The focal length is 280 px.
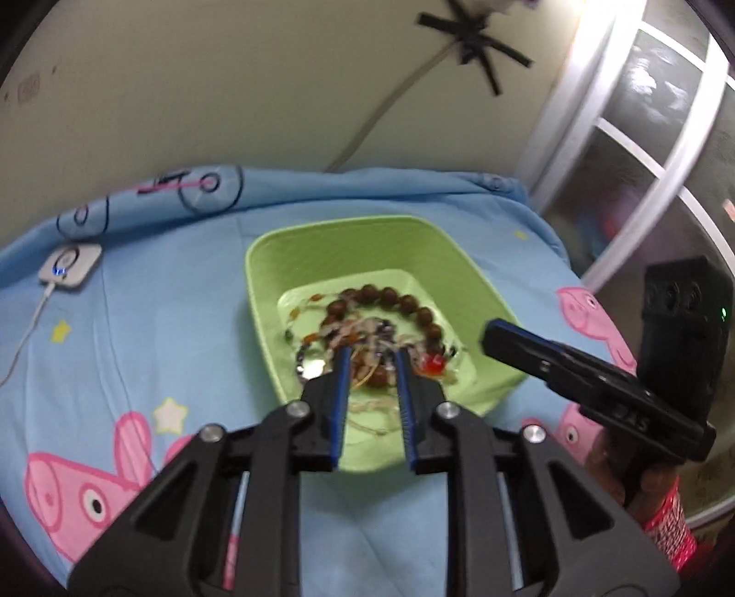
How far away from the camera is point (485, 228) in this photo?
14.89 inches

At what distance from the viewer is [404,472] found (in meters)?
0.159

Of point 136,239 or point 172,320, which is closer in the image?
point 172,320

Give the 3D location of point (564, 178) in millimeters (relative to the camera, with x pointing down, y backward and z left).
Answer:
(-232, -446, -396)

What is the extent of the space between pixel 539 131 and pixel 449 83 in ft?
0.863

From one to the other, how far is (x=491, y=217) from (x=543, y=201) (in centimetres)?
22.1

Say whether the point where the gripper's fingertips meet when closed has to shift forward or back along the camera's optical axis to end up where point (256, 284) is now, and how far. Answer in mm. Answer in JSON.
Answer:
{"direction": "forward", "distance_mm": 44}

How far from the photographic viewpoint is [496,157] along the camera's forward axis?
441mm

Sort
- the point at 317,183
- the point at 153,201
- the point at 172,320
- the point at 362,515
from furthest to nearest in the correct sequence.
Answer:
the point at 317,183 > the point at 153,201 > the point at 172,320 > the point at 362,515

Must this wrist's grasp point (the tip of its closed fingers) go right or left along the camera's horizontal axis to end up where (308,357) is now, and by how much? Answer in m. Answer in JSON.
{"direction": "left", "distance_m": 0.044}

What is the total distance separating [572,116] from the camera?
1.194ft

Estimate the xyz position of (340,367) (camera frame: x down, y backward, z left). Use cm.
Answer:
(2.8, -10.3, 1.2)

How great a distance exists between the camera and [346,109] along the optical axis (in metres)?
0.271

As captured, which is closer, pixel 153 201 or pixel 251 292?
pixel 251 292

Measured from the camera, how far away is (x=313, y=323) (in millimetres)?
213

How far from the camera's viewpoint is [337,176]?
11.59 inches

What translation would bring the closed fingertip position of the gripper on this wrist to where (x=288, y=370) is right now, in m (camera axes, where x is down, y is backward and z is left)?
(0.013, -0.032, 0.050)

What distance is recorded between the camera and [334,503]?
0.136 metres

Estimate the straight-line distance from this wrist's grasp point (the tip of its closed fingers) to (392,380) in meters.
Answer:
0.059

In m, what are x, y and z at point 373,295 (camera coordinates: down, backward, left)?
(0.003, -0.226, -0.002)

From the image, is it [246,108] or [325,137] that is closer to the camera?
[246,108]

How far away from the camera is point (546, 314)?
11.37 inches

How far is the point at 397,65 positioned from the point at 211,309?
0.317 m

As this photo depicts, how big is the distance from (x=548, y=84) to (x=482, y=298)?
46.7cm

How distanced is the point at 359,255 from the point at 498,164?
385 millimetres

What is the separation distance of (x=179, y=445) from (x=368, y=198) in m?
0.309

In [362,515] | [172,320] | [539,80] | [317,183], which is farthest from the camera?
[539,80]
